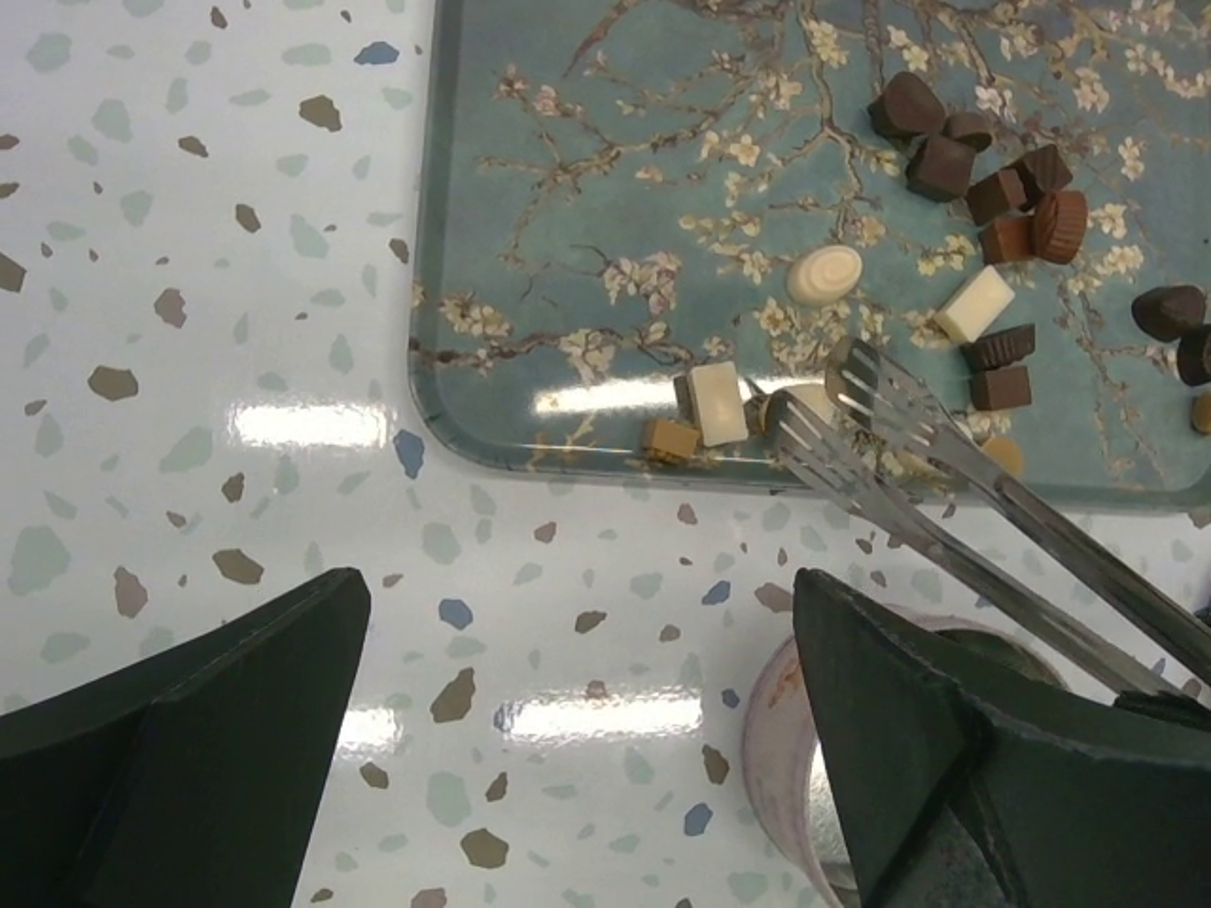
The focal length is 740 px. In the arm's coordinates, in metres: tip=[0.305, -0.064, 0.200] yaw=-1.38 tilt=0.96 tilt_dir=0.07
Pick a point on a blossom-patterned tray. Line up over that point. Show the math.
Blossom-patterned tray: at (640, 156)
Spot straight below the gripper: (521, 557)
Error right in the picture ~ 0.053 m
Error up in the picture ~ 0.189 m
Picture right, in the arm's axes = (cos(yaw), sin(yaw)) = (cos(-1.38), sin(-1.38)) = (0.190, -0.982)
Picture up, in the arm's axes = (-sin(yaw), cos(yaw)) = (0.982, 0.190)
Move = error right * picture right + error up * picture up = 0.053 * (0.190, -0.982) + 0.189 * (0.982, 0.190) = (0.196, -0.016) m
New position = tip + move = (0.305, -0.064) + (0.196, -0.016) = (0.501, -0.080) m
Length of the move = sqrt(0.196**2 + (-0.016)**2) = 0.197 m
Lined up to begin with (within 0.02 m)? 0.197 >= 0.02, so no
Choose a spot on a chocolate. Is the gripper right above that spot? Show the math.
Chocolate: at (1166, 313)
Spot straight below the gripper: (521, 557)
Error right in the picture ~ 0.337 m
Error up in the picture ~ 0.128 m
Picture right, in the arm's axes = (cos(yaw), sin(yaw)) = (cos(-1.38), sin(-1.38)) = (0.190, -0.982)
Picture up, in the arm's axes = (-sin(yaw), cos(yaw)) = (0.982, 0.190)
Move = error right * picture right + error up * picture up = 0.337 * (0.190, -0.982) + 0.128 * (0.982, 0.190) = (0.190, -0.307) m
New position = tip + move = (0.305, -0.064) + (0.190, -0.307) = (0.495, -0.371) m
Length of the move = sqrt(0.190**2 + (-0.307)**2) = 0.361 m
Lined up (within 0.02 m)? 0.361 >= 0.02, so no
